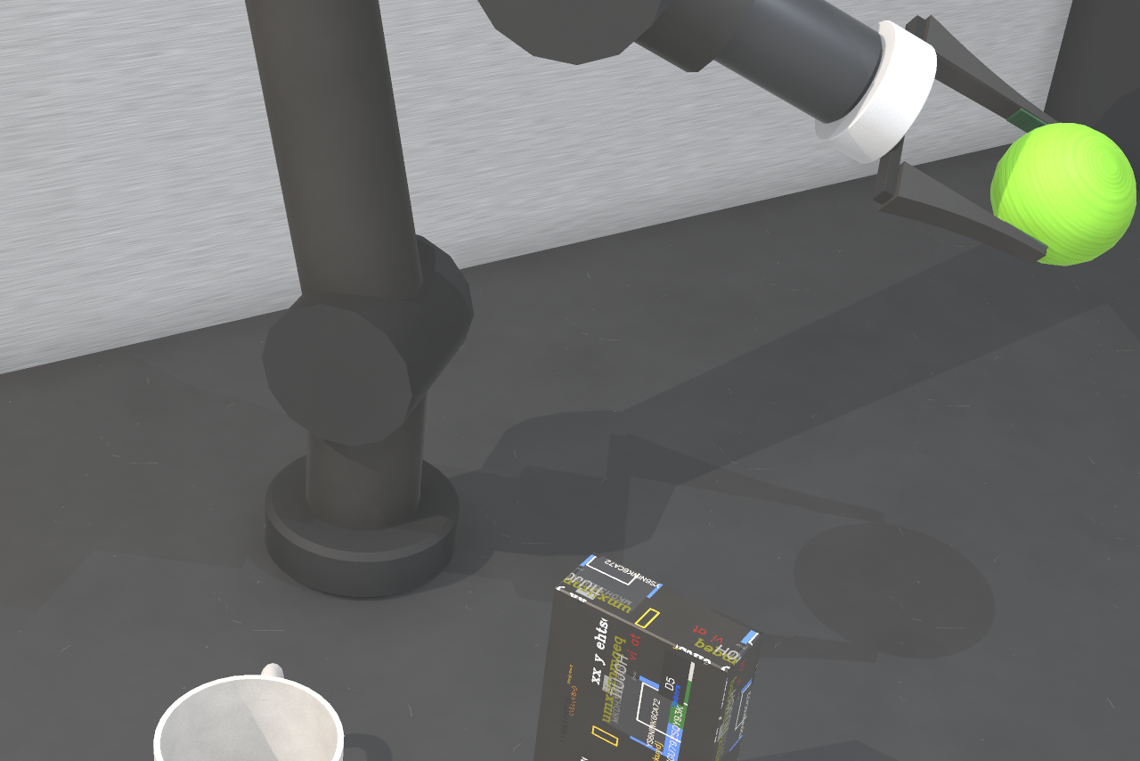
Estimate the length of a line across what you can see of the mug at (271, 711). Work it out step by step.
Real size ≈ 8.2 cm
Edges: (166, 711), (335, 711)
Size in the image = 335 - 166 = 169 px
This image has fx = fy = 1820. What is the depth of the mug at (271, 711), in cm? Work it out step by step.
Depth = focal length · real size / size in the image = 1820 · 8.2 / 169 = 88.3 cm
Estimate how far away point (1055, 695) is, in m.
1.093
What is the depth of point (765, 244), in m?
1.546
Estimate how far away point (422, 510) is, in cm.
112.6
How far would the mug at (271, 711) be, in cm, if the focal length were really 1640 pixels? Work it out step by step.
Depth = focal length · real size / size in the image = 1640 · 8.2 / 169 = 79.6 cm
